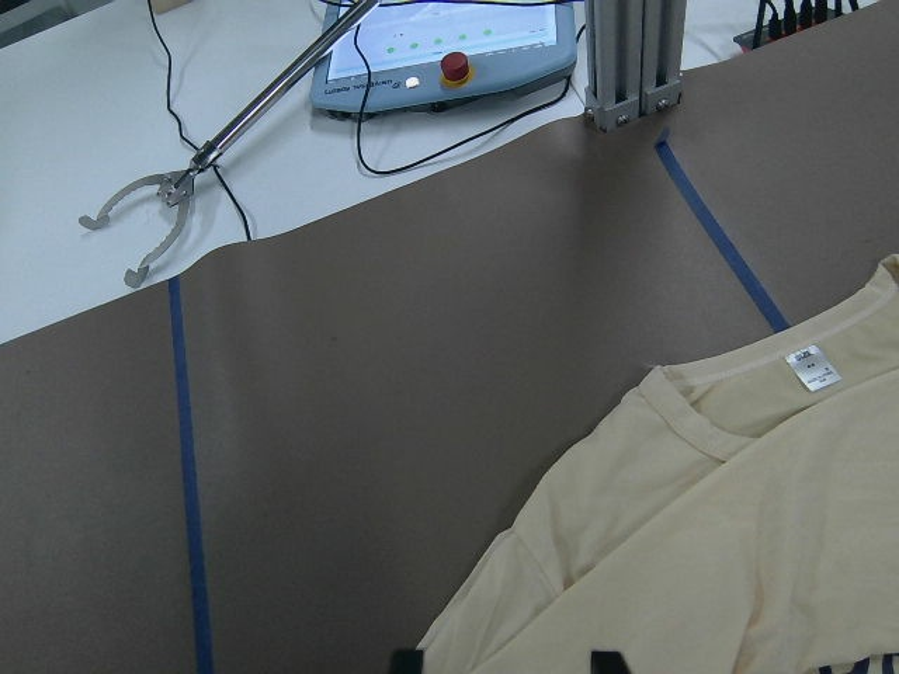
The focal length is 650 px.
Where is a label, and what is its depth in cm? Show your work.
Pixel: (809, 364)
Edges: (799, 350), (825, 385)
Span in pixels = √((825 − 799)² + (385 − 350)²) = 44 px
True span ≈ 2.5 cm
Distance from the camera = focal length × true span / span in pixels = 650 × 2.5 / 44 = 36.9 cm
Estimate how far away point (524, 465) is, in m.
0.398
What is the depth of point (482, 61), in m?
0.689
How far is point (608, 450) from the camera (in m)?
0.390
